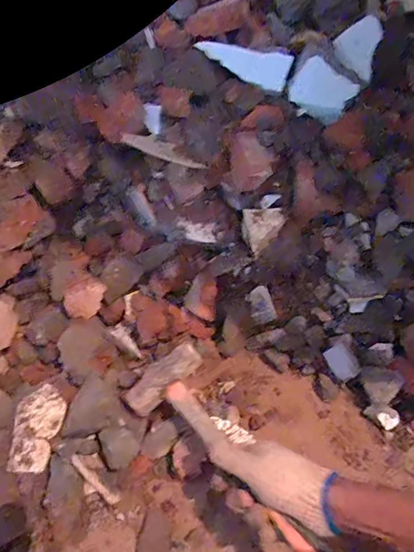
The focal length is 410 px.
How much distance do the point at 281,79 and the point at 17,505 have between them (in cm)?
73.4

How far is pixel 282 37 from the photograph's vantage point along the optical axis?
0.665m

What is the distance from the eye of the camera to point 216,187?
0.695 m

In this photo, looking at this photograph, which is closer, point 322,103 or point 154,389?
point 154,389

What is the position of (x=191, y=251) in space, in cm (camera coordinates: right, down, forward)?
(-2.8, -4.4, 73.8)

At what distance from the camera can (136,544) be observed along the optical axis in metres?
0.540

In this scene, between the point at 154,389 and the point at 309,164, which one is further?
the point at 309,164

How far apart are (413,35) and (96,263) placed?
2.224 feet

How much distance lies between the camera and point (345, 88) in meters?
0.647

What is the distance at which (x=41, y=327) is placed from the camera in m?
0.684

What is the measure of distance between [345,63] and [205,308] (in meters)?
0.455

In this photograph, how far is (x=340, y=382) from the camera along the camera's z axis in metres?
0.668

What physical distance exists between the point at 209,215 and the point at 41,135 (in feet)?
0.982

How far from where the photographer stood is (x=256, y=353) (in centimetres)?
69.9

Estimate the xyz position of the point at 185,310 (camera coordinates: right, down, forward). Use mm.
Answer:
(-38, 61, 717)

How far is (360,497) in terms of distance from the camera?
0.422 metres

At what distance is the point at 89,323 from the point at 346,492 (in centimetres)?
45.6

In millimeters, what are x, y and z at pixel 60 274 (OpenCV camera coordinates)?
(-258, -3, 720)

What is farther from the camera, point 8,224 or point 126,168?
point 126,168

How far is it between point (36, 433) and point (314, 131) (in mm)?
619

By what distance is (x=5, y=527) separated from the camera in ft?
1.747
